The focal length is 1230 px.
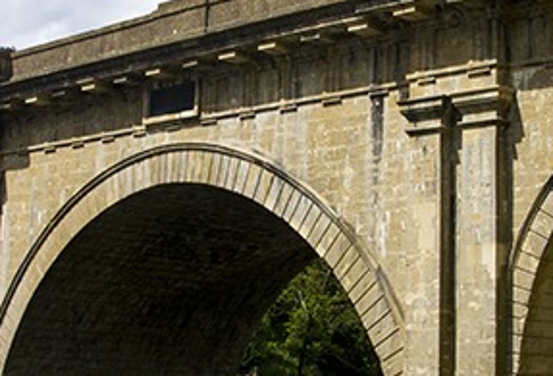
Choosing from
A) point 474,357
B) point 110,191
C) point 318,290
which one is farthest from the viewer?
point 318,290

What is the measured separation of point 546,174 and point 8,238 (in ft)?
39.9

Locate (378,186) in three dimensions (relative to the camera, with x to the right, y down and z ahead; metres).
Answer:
(1.33, -0.03, 15.96)

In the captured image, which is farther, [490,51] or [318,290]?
[318,290]

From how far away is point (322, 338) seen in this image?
121ft

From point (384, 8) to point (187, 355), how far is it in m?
13.0

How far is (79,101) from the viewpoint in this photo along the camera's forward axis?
21485 millimetres

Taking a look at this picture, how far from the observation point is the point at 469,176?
14.6 m

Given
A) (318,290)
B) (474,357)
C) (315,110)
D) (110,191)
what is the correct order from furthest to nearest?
1. (318,290)
2. (110,191)
3. (315,110)
4. (474,357)

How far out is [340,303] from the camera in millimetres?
42572

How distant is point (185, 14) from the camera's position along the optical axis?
1968cm

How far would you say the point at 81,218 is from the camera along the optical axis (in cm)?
2136

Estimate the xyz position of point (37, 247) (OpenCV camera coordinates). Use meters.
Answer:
(-4.28, 1.07, 22.26)

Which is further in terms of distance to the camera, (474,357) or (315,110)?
(315,110)

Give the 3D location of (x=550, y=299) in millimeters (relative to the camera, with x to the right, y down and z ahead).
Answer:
(3169, 1295, 14100)

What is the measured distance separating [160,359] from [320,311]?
11.3 m

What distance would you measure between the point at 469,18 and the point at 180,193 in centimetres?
682

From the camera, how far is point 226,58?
1821 cm

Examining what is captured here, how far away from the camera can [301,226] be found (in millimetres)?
17018

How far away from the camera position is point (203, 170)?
62.2 ft

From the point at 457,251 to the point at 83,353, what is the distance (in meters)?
11.7

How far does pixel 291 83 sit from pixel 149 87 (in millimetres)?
3292

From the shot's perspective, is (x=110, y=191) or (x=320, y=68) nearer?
(x=320, y=68)
